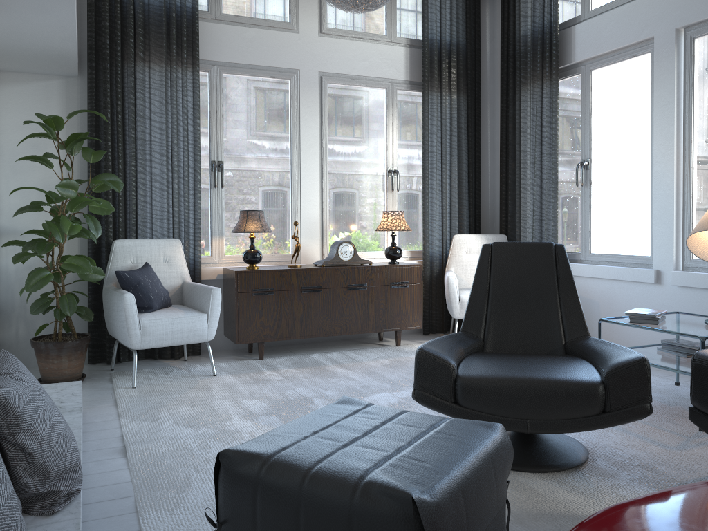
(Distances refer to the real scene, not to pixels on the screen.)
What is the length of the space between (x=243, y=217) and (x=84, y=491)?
7.39 ft

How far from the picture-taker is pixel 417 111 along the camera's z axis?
5099mm

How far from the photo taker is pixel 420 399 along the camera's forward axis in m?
2.24

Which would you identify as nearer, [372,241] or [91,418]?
[91,418]

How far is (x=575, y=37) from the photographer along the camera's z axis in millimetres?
4485

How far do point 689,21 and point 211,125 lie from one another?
3.14 meters

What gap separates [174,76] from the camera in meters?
4.13

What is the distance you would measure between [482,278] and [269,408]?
1.21m

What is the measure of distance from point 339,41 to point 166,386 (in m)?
2.88

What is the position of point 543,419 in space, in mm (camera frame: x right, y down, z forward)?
(660, 623, 2139)

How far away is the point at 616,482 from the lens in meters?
2.12

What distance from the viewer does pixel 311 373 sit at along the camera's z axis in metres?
3.71

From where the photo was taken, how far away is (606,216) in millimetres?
4329

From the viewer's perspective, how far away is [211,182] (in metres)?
4.39

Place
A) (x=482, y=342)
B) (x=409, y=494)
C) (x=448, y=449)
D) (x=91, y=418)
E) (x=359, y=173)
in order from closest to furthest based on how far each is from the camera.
(x=409, y=494)
(x=448, y=449)
(x=482, y=342)
(x=91, y=418)
(x=359, y=173)

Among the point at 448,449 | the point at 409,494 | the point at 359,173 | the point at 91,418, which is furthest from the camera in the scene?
the point at 359,173

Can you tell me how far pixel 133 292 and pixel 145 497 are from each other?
1768 millimetres

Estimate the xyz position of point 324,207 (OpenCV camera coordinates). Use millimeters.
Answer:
(-228, -262, 4749)

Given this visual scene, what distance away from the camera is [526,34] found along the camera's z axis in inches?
191

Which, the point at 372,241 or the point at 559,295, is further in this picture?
the point at 372,241

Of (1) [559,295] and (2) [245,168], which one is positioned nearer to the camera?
(1) [559,295]

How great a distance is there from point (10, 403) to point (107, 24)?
3.11m

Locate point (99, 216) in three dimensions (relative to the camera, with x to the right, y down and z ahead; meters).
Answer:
(-1.67, -0.16, 4.02)
